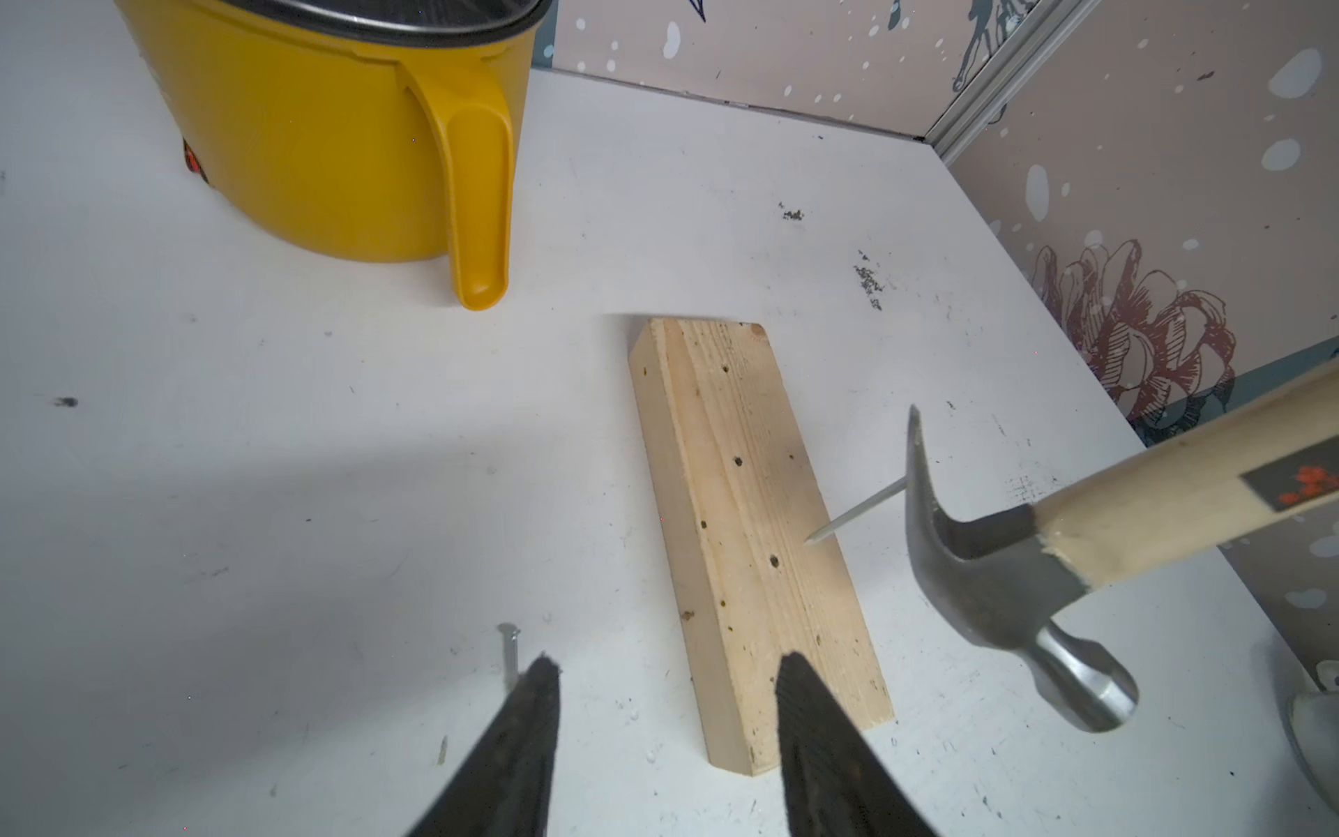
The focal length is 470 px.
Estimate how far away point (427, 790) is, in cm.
17.2
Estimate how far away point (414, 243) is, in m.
0.25
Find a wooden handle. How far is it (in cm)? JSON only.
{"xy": [1132, 538], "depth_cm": 14.9}
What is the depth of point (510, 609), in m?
0.21
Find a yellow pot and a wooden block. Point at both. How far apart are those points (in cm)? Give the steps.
Yellow pot: pixel (351, 137), depth ≈ 18.7 cm
Wooden block: pixel (764, 594), depth ≈ 21.3 cm
Difference across the image ≈ 24.8 cm
Depth difference = 21.3 − 18.7 = 2.6 cm
Distance = √(difference across the image² + depth difference²) = √(24.8² + 2.6²) = 24.9 cm
